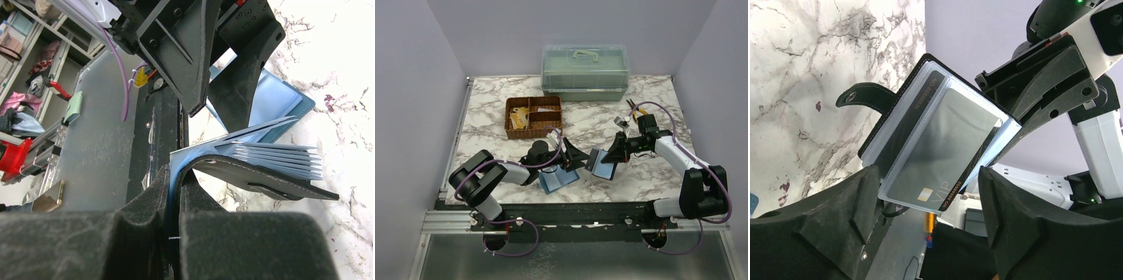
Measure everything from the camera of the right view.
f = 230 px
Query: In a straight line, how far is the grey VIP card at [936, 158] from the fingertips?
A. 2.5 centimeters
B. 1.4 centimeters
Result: B.
